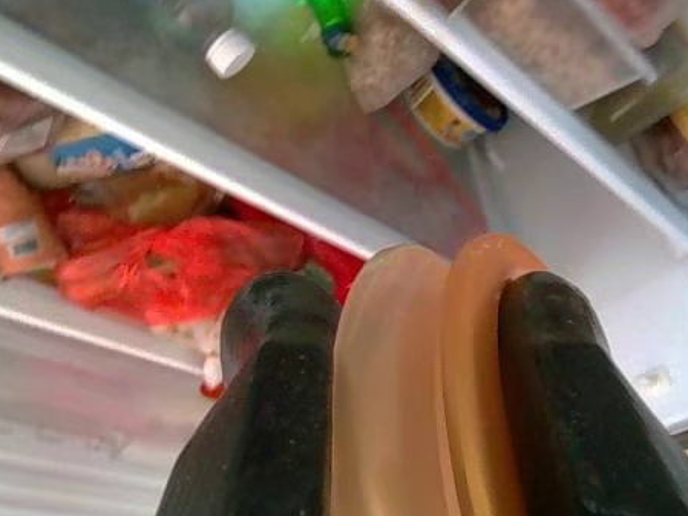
- Next, the distance between point (x=81, y=31) and point (x=51, y=66). I need it in inches. Number only.
= 1.8
- depth from camera for point (x=627, y=400)
I need it in inches. Number only.
= 2.5
- Straight-line distance, point (x=170, y=71) to point (x=115, y=92) (inches)? Number only.
= 2.2
- From where this photo was taken, how far away is point (x=115, y=92) (inches)? Number only.
= 13.6
